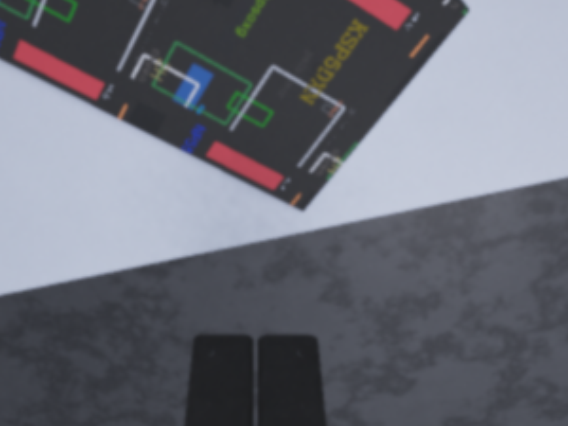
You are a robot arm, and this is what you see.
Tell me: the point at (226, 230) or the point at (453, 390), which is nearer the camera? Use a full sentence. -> Of the point at (226, 230) and the point at (453, 390), the shallower in depth is the point at (226, 230).
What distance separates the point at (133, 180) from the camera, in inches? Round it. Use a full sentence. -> From where the picture was taken, the point at (133, 180) is about 18 inches away.
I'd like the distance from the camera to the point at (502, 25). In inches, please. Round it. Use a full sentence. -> The camera's distance to the point at (502, 25) comes out to 15 inches.
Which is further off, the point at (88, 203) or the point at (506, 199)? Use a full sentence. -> Between the point at (88, 203) and the point at (506, 199), the object deeper in the scene is the point at (506, 199).
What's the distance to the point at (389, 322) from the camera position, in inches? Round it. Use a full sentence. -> The point at (389, 322) lies at roughly 57 inches from the camera.
